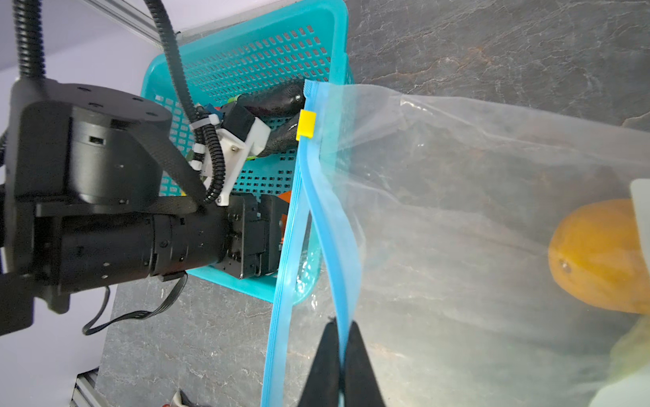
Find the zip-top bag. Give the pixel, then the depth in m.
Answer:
(471,201), 0.249 m

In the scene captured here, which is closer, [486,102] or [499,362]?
[499,362]

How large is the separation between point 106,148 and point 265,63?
0.240 m

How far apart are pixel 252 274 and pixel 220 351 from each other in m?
0.244

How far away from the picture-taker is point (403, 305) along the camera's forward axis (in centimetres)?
27.5

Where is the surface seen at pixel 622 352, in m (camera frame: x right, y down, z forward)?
(0.215, 0.101, 0.188)

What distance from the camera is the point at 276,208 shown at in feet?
0.801

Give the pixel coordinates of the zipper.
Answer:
(327, 219)

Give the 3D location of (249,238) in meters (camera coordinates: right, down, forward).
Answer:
(-0.061, 0.026, 0.228)

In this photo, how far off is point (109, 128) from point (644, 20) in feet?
1.273

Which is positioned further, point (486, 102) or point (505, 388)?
point (486, 102)

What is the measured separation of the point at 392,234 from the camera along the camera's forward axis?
28.7 cm

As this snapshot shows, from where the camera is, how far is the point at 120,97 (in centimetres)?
17.5

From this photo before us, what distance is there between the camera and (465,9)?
10.50 inches

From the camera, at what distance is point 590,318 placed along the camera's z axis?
198 millimetres

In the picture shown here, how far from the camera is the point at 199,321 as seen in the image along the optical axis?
44.2cm

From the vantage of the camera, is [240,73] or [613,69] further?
[240,73]

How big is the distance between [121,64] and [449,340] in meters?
0.763

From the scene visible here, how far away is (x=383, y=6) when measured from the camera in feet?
1.057
